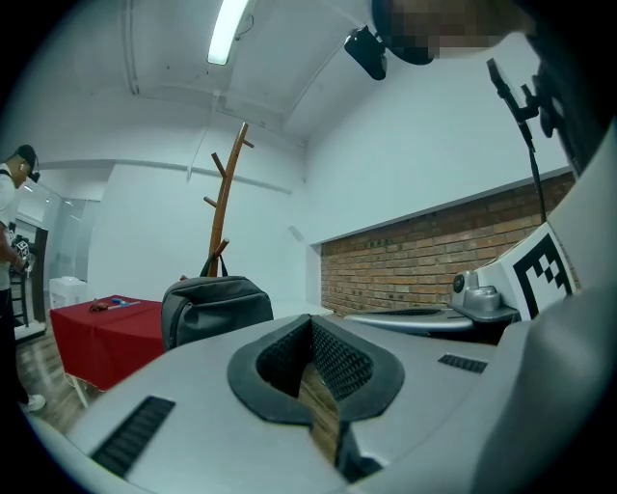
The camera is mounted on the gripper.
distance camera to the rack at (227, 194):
450 millimetres
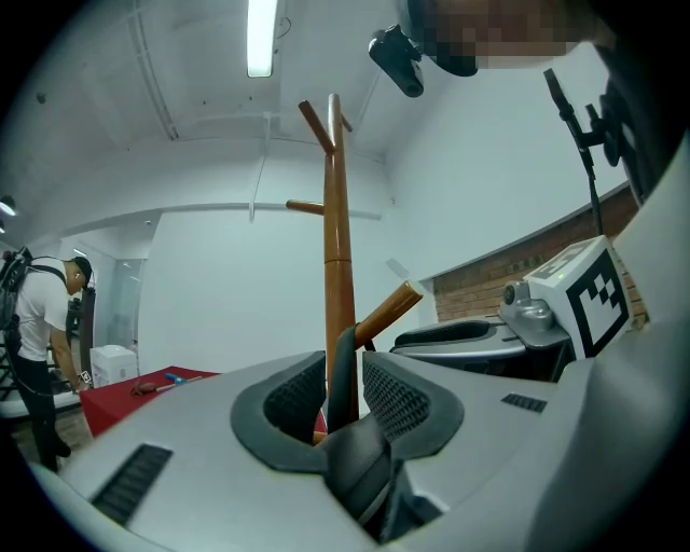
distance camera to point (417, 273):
1352 millimetres
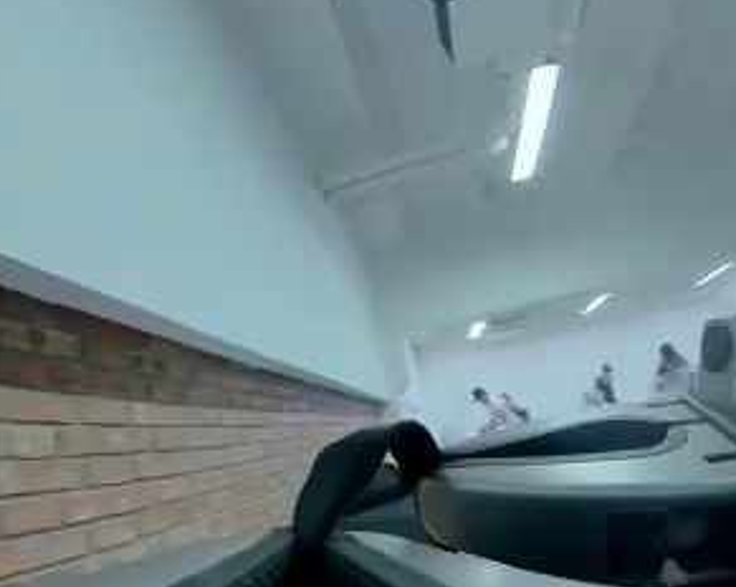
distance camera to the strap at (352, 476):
104 millimetres
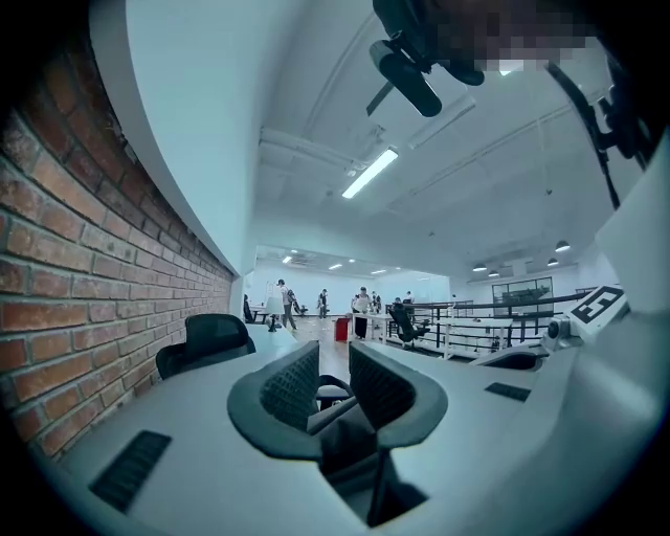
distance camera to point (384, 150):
1543 millimetres
